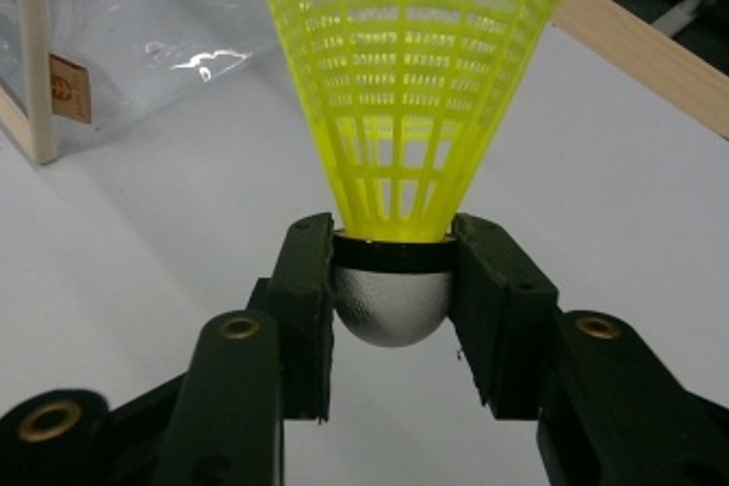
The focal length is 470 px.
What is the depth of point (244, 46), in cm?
29.5
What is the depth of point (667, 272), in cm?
24.8
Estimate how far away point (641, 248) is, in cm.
25.4
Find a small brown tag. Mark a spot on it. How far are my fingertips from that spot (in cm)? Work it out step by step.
Where the fingertips would meet: at (389, 261), depth ~ 11.2 cm
Small brown tag: at (70, 90), depth ~ 22.0 cm
Forward = object depth - fingertip depth = 22.0 - 11.2 = 10.8 cm
Right of the fingertips ~ -14.1 cm
Down from the fingertips ~ -7.3 cm
Total distance = sqrt(forward**2 + right**2 + down**2) = sqrt(10.8**2 + (-14.1)**2 + (-7.3)**2) = 19.2 cm
